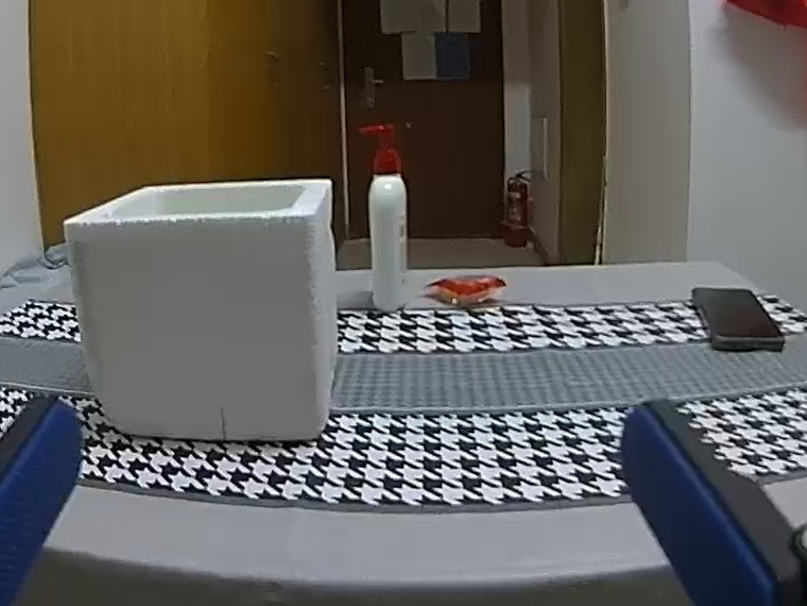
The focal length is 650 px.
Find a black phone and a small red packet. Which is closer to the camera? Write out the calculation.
Black phone: at (734, 318), depth ≈ 56.9 cm
Small red packet: at (475, 289), depth ≈ 70.3 cm
Depths: 56.9 < 70.3
Answer: black phone
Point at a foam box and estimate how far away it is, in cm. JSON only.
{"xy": [209, 285], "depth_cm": 41.3}
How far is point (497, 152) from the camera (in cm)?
413.1
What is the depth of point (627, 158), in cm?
203.2
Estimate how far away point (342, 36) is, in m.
4.130
